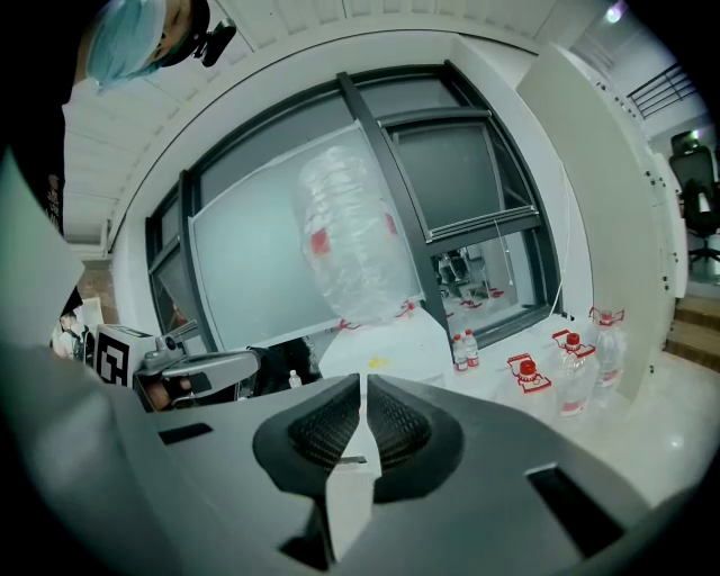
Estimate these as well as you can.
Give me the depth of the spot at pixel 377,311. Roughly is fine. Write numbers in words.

Thirty-eight centimetres

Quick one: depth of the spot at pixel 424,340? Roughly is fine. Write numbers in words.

Thirty-five centimetres

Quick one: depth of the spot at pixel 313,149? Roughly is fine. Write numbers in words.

One hundred one centimetres

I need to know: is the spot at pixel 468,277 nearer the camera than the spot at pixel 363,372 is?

No

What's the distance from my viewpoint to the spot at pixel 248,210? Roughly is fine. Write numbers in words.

One hundred ten centimetres

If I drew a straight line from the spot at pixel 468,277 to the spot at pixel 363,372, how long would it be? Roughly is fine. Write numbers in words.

One hundred forty-two centimetres

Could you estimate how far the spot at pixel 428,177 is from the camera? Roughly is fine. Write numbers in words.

One hundred centimetres

